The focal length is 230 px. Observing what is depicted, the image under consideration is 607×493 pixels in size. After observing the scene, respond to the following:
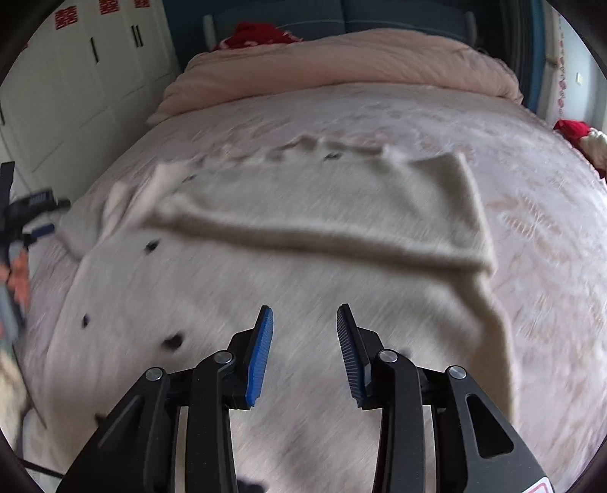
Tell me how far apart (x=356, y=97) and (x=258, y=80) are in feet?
1.198

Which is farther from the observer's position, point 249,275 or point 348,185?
point 348,185

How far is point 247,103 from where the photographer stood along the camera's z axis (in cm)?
61.7

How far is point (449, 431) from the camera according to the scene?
0.148ft

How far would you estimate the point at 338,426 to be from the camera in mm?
114

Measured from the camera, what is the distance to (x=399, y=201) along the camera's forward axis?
22.1cm

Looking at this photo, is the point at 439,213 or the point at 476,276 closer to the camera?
the point at 476,276

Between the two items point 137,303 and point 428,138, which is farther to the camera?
point 428,138

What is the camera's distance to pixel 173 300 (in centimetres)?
18.4

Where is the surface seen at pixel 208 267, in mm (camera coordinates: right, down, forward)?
(-89, 11, 204)

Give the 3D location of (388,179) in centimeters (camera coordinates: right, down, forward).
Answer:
(9.4, -8.5, 24.5)

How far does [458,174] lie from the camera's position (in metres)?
0.209

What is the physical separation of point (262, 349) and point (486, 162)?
0.411 metres

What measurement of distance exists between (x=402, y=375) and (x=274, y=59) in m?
0.905

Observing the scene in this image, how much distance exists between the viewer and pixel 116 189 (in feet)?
1.207

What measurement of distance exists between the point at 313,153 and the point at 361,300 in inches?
9.15

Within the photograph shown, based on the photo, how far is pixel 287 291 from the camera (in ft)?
0.586
